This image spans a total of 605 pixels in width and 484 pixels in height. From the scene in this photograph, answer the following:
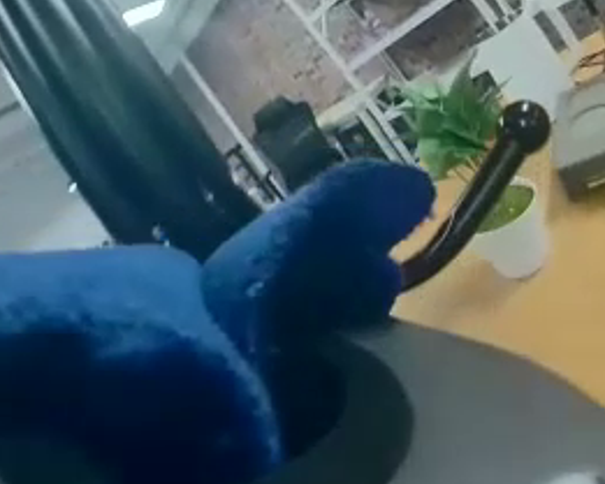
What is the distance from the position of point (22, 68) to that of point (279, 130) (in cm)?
267.4

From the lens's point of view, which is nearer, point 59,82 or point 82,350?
point 82,350

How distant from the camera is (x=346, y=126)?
2669 mm

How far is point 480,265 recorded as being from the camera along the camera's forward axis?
23.29 inches

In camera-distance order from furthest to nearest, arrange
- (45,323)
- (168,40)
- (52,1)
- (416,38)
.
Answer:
(168,40) → (416,38) → (52,1) → (45,323)

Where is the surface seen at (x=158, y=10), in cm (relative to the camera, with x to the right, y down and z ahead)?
(-116.0, -190.1, 230.2)

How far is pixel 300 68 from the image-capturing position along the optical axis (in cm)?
315.5

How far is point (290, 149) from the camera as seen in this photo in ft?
8.728

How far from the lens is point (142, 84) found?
0.358 ft

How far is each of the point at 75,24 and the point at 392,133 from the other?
252.7 centimetres

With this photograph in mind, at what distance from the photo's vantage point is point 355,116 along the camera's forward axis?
2592 mm

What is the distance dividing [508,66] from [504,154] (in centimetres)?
66.7

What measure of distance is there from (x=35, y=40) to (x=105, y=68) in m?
0.031

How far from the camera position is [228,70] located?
3.663 meters

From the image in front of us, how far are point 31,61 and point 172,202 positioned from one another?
7.8 cm

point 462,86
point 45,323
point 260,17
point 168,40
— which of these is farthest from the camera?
point 168,40

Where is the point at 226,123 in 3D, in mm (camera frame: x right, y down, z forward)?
(-965, -1502, 4314)

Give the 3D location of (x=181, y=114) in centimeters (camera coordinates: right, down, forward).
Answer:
(-4.4, -4.6, 12.0)

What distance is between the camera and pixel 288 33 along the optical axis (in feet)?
9.542

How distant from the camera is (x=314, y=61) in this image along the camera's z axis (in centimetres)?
300.9

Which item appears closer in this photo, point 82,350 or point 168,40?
point 82,350

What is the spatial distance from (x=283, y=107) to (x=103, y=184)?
8.671 feet

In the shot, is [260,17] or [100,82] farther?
[260,17]
